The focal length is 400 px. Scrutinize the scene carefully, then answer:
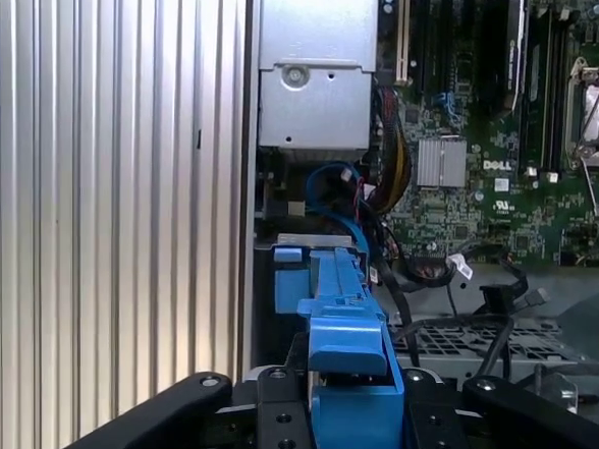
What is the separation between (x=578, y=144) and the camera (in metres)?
0.358

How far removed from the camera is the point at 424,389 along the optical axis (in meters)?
0.107

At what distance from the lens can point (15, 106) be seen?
397 millimetres

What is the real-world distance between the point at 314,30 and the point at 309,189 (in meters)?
0.115

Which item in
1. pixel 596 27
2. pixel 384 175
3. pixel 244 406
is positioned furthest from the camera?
pixel 596 27

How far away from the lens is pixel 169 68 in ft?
1.286

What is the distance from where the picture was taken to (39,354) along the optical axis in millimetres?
414

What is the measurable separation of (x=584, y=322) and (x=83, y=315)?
0.453 metres

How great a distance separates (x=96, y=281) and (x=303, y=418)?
0.379 metres

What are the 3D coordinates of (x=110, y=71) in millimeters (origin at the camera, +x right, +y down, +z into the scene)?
(-184, -149, 391)

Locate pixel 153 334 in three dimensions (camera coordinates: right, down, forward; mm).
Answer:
(-148, 111, 407)

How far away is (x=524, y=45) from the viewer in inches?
11.53

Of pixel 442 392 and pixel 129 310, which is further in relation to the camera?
pixel 129 310

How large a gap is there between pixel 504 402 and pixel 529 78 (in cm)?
34.3

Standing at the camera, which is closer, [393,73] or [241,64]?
[393,73]

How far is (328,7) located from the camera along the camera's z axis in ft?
0.731

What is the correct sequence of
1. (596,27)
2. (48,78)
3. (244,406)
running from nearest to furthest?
(244,406)
(596,27)
(48,78)

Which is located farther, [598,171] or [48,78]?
[48,78]

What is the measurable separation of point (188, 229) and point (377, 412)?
32.9 cm

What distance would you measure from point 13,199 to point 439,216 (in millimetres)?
418

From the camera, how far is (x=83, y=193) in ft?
1.309

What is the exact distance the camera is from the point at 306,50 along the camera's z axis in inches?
8.84

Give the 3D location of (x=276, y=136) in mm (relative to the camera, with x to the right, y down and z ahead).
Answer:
(-13, -50, 228)
